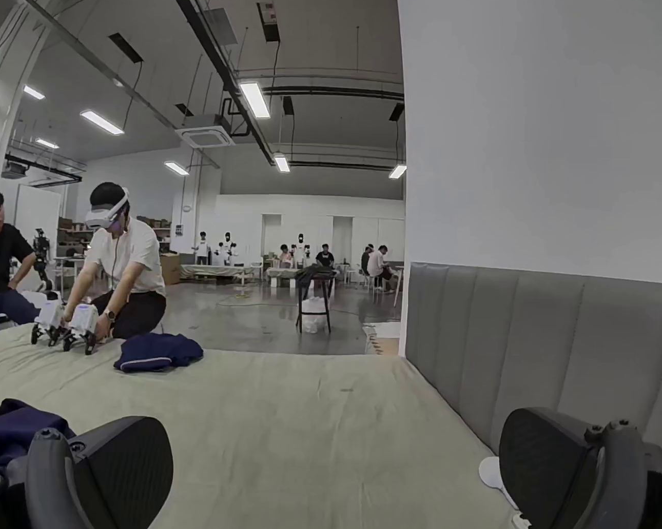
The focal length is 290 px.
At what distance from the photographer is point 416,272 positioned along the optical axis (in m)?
1.04

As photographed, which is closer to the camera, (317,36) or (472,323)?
(472,323)

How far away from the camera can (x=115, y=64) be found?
454.4 cm

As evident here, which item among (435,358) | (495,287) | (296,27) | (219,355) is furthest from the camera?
(296,27)

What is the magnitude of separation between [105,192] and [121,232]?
0.23 m

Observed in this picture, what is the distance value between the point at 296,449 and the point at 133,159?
1121.3 centimetres

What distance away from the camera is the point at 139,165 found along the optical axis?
839.9 cm

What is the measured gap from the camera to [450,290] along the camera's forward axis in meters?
0.75

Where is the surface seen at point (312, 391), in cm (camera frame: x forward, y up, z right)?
(78.9, -36.5, -5.3)

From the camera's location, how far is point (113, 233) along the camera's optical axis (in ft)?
4.09

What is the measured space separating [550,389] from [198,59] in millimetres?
7650

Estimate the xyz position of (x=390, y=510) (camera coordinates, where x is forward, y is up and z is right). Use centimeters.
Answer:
(34.4, -38.6, 9.3)

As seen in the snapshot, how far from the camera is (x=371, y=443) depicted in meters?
0.54

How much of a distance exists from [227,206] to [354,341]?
253.33 inches

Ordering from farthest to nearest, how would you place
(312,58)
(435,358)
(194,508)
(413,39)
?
(312,58) → (413,39) → (435,358) → (194,508)

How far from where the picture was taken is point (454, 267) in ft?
2.50

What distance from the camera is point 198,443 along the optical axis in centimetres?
48.8

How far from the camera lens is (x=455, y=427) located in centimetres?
58.0

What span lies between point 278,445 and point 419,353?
0.60m

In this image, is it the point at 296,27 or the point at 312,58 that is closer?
the point at 296,27

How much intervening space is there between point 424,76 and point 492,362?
138.1 centimetres

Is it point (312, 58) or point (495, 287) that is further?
point (312, 58)

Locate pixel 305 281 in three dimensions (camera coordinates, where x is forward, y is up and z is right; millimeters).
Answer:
(3159, -180, -276)
